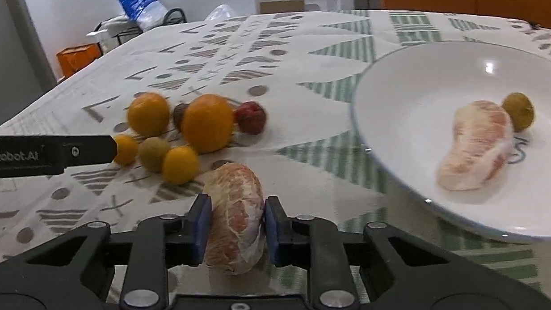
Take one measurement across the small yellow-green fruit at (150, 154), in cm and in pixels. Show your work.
Actual size: about 2.5 cm
Edge pixels: (145, 168), (158, 138)
Apparent size = sqrt((158 - 145)^2 + (168 - 138)^2) = 33 px
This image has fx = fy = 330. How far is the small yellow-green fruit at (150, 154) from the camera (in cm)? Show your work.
Depth = focal length * actual size / apparent size = 330 * 2.5 / 33 = 25.0 cm
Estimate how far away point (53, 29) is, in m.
2.487
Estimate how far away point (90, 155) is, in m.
0.174
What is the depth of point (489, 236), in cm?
10.7
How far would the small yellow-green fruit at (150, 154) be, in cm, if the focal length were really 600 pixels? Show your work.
Depth = focal length * actual size / apparent size = 600 * 2.5 / 33 = 45.5 cm
